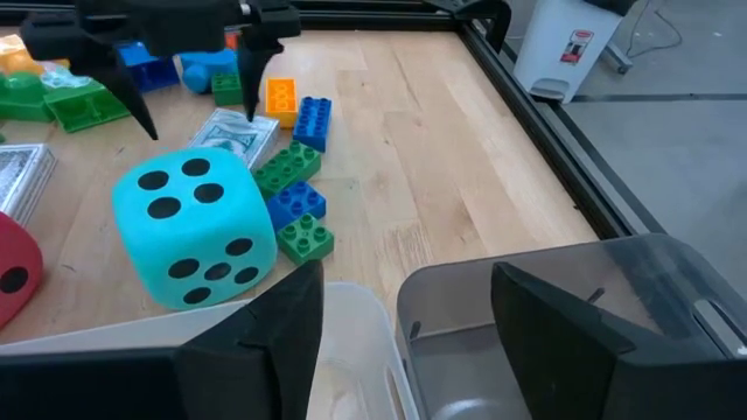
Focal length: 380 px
Query: Reading this photo right to left, which comes first, the blue brick at (312,123) or the cyan die at (190,210)?
Result: the blue brick
Query: Moving your eyes downward from the top of the picture, which do you hit first: the orange brick at (281,100) or the cyan die at (190,210)?
Result: the orange brick
Query: With +z pointing forward from the camera, does the blue brick at (312,123) have the lesser z coordinate compared with the cyan die at (190,210)?
Result: no
Query: Of the statements the cyan die at (190,210) is nearer or the blue brick at (312,123) is nearer, regarding closeness to the lens, which one is an error?
Result: the blue brick is nearer
